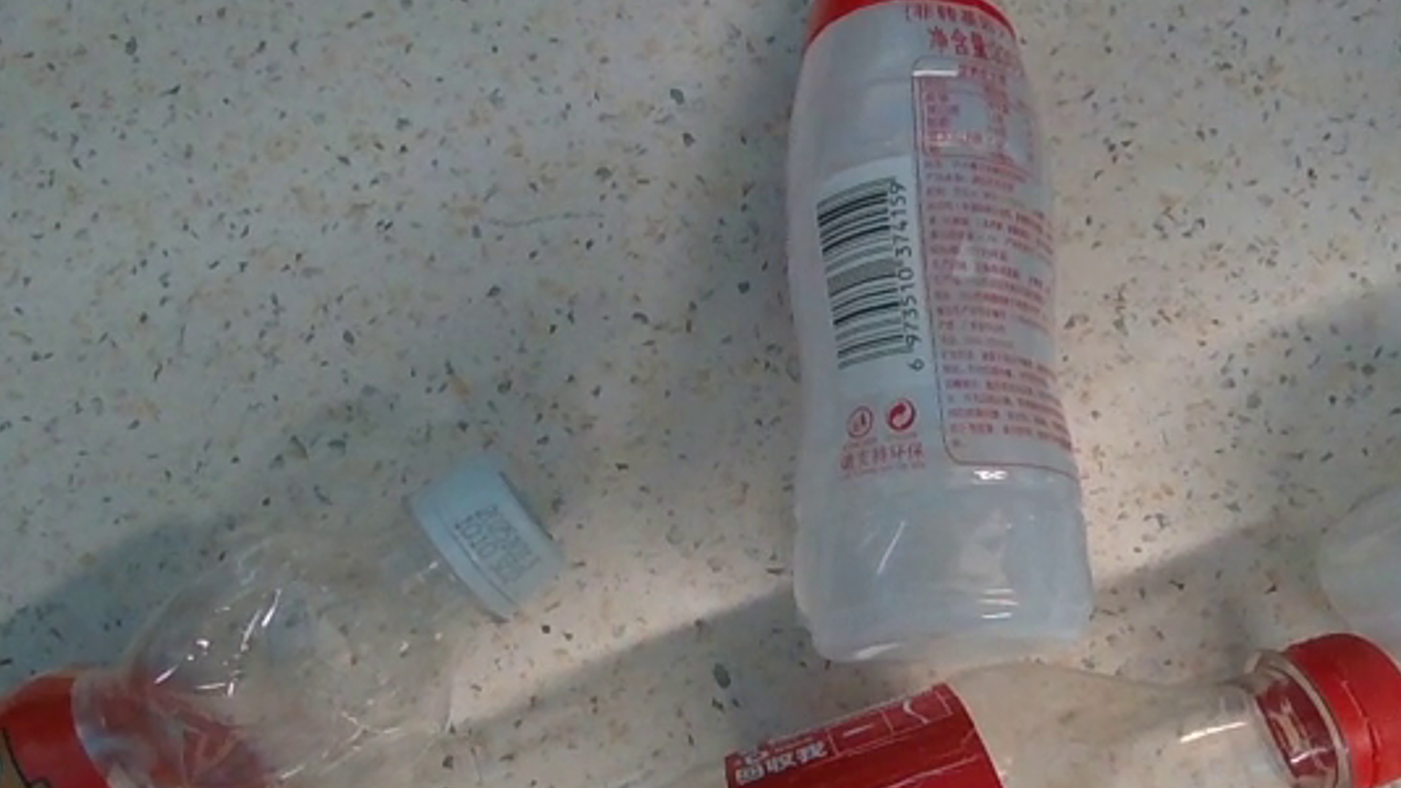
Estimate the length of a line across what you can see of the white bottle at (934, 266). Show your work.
Actual size ≈ 5.0 cm
Edges: (792, 271), (1051, 263)
Size in pixels = sqrt((1051 - 792)^2 + (271 - 263)^2) = 259 px
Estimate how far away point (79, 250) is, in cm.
24.6
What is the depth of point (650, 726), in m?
0.229
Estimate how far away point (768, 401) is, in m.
0.240
